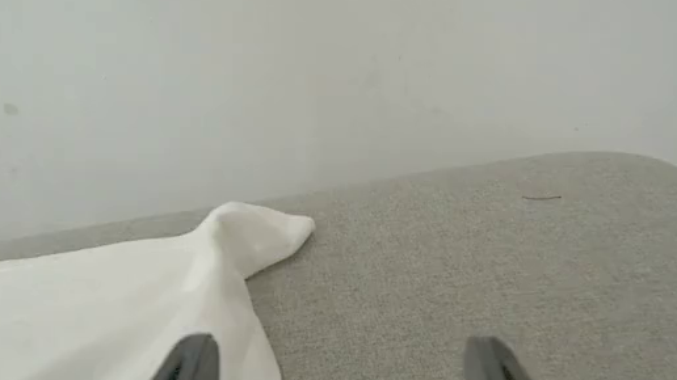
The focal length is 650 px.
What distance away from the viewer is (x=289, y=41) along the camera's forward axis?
485mm

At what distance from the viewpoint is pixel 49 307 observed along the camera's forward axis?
0.956 feet

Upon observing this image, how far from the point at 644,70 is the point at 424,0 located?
19.2 centimetres

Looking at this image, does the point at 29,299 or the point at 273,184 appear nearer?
the point at 29,299

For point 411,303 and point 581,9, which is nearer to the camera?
point 411,303

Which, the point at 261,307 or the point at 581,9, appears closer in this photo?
the point at 261,307

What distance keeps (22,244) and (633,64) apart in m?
0.463

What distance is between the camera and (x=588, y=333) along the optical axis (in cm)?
24.8

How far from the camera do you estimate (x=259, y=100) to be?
50.4 cm

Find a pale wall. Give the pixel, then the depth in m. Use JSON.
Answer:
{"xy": [164, 0], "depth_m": 0.463}

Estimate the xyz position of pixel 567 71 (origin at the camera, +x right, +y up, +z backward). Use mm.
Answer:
(180, 92, -519)

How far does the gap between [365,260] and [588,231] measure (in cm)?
11.5

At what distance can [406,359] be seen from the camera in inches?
9.38

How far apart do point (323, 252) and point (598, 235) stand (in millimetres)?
138

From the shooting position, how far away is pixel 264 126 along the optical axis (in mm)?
515

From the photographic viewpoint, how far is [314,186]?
1.788ft

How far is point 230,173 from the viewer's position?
53.1cm

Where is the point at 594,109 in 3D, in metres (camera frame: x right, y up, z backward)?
(0.211, 0.065, -0.537)
